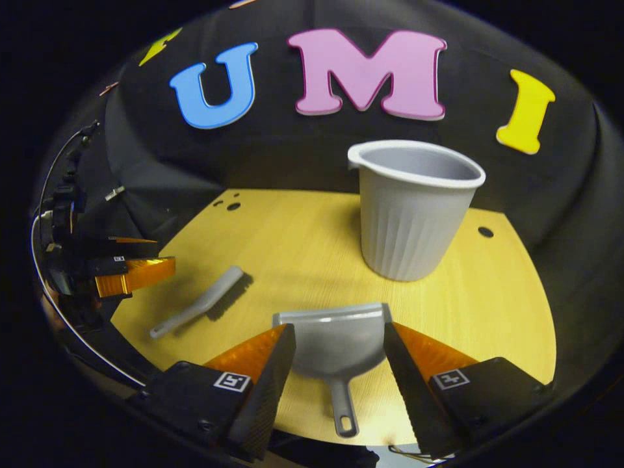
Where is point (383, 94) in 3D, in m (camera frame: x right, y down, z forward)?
(0.143, -0.350, 0.339)

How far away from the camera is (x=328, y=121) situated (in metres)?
0.445

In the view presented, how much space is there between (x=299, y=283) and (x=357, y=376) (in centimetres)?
22.6

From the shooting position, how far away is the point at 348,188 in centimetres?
61.4

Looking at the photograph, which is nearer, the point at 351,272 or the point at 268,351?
the point at 268,351

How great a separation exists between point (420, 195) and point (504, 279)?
35.2 centimetres

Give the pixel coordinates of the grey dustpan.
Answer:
(335,348)

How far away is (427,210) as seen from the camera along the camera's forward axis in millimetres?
241

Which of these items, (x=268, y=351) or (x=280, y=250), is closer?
(x=268, y=351)

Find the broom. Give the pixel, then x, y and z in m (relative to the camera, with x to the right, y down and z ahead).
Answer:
[201, 302], at (-0.197, 0.133, 0.310)

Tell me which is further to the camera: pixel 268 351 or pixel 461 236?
pixel 461 236

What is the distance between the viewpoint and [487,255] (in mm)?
373

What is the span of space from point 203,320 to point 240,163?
51.4 centimetres

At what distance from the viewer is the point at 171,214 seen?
0.650m

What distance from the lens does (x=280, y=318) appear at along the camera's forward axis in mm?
318

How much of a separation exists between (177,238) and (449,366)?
0.715m

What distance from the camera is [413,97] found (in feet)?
1.042

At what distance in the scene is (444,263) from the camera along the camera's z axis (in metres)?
0.383

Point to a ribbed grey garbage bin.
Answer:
(409, 215)

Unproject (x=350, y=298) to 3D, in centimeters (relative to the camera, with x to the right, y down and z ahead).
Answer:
(6.7, 13.2, 35.7)
